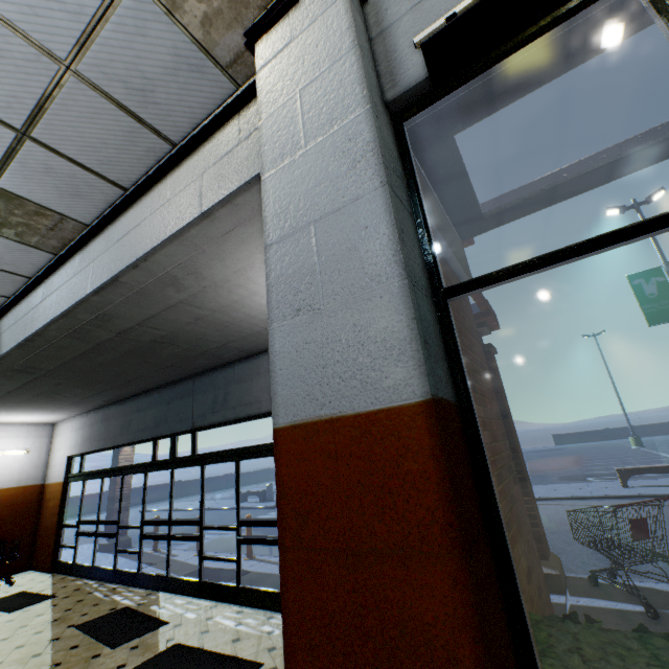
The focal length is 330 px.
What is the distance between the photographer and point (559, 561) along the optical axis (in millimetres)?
4965

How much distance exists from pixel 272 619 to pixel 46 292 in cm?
546

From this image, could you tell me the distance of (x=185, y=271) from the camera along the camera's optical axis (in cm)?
340

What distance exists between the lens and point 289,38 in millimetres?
2055

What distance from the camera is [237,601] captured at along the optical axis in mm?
5383

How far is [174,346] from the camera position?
538 cm

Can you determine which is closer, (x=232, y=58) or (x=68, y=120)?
(x=232, y=58)

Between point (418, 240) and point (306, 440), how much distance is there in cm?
104

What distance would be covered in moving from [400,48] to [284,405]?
2026mm

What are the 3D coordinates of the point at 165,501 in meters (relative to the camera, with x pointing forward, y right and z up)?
(29.47, -14.87, -14.69)

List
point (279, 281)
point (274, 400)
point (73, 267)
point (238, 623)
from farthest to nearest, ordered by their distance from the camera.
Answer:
point (238, 623) → point (73, 267) → point (279, 281) → point (274, 400)

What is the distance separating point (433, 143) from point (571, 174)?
1.28m

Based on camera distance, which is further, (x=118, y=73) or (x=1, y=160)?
(x=1, y=160)

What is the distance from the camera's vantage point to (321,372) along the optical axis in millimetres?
1354

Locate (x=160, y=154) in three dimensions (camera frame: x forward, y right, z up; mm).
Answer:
(3242, -1687, 1748)

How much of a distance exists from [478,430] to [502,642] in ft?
2.08

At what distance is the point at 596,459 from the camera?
72.3ft

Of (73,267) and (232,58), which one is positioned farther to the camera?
(73,267)

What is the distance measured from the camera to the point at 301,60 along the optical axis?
75.9 inches

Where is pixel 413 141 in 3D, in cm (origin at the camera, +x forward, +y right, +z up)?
(207, 49, 119)

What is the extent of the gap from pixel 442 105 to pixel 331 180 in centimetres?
83

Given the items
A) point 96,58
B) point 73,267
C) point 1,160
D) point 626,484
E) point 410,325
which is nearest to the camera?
point 410,325

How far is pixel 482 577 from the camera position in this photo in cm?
102
